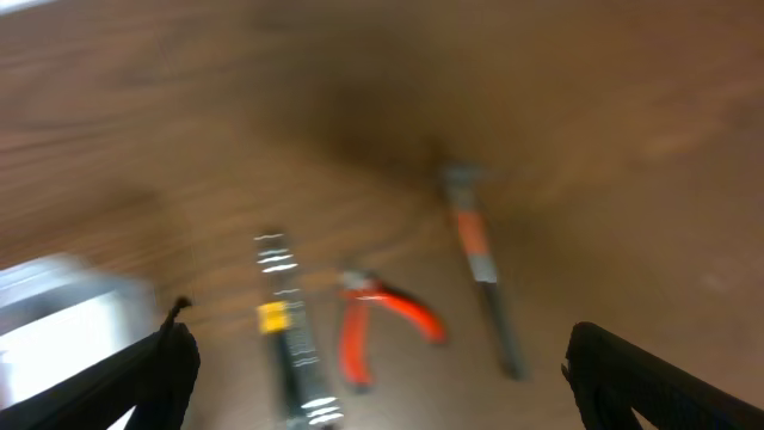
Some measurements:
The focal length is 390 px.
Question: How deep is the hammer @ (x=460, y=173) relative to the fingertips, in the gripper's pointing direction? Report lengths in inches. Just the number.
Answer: 10.3

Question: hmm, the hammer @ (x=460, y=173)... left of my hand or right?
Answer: right

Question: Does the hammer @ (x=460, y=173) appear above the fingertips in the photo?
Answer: yes

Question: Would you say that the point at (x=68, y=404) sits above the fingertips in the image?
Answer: no

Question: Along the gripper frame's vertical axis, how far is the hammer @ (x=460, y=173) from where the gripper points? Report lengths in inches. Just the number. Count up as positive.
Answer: -1.6

